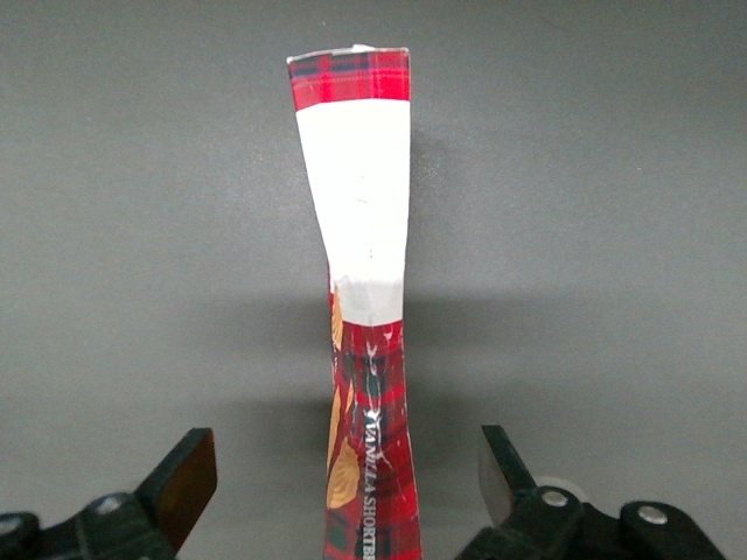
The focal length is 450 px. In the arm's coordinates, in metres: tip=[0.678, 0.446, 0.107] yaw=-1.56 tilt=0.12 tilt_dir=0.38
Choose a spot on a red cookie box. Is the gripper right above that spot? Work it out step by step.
Red cookie box: pixel (364, 350)
Spot straight below the gripper: (343, 430)
Error right in the picture ≈ 0.009 m
Error up in the picture ≈ 0.032 m
Picture right, in the arm's axes = (cos(yaw), sin(yaw)) = (cos(-1.56), sin(-1.56)) = (0.011, -1.000)
Picture up, in the arm's axes = (-sin(yaw), cos(yaw)) = (1.000, 0.011)
Move = error right × picture right + error up × picture up = 0.009 × (0.011, -1.000) + 0.032 × (1.000, 0.011) = (0.032, -0.009) m
Goal = tip + move = (0.678, 0.446) + (0.032, -0.009) = (0.710, 0.437) m
Length of the move = √(0.032² + (-0.009)²) = 0.033 m
Lined up (within 0.02 m)? 0.033 ≥ 0.02, so no
